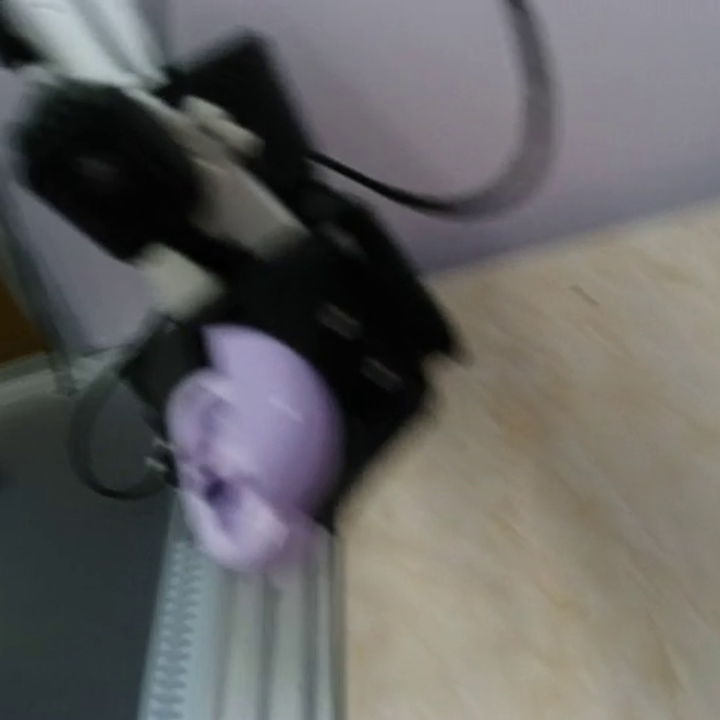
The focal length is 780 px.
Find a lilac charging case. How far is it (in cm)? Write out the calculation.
Pixel: (252, 420)
Opposite edges: (210, 554), (286, 346)
Apparent size = √((286 − 210)² + (554 − 346)²) = 221 px
Real size ≈ 4.8 cm
Depth = focal length × real size ÷ apparent size = 780 × 4.8 ÷ 221 = 16.9 cm
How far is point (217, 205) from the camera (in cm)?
22.2
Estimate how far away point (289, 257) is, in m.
0.225
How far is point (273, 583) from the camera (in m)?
0.510
